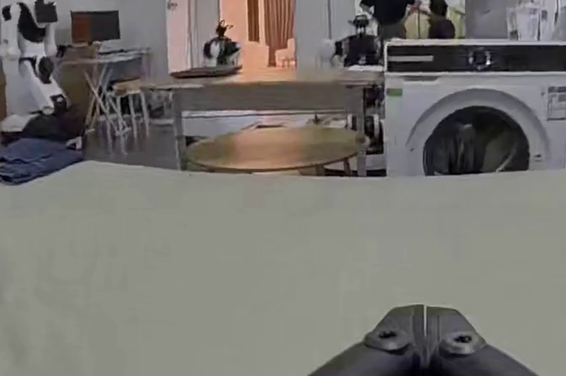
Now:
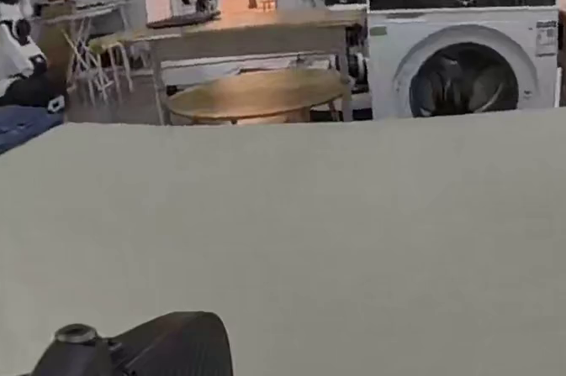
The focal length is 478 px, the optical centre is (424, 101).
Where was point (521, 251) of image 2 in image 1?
[521, 298]
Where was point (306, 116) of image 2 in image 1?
[321, 171]
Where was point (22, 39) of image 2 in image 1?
[44, 77]
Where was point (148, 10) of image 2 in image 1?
[170, 61]
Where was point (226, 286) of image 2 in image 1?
[237, 317]
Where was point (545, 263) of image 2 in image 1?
[543, 310]
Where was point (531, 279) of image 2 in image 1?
[528, 323]
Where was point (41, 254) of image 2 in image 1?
[59, 276]
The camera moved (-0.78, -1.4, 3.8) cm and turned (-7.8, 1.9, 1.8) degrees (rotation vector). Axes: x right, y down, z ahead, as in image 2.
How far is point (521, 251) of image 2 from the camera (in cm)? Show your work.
Same point in image 1: (521, 298)
Lens distortion: too large to triangulate
Depth by eye: about 50.0 cm
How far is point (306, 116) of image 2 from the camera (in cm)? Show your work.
Same point in image 1: (321, 171)
Lens distortion: small
Without the rotation = (321, 171) rotated by (7.8, -1.9, -1.8) degrees = (307, 109)
Disparity in y = 109 - 116 = -7 px, too small to triangulate
Depth by eye: about 167.6 cm
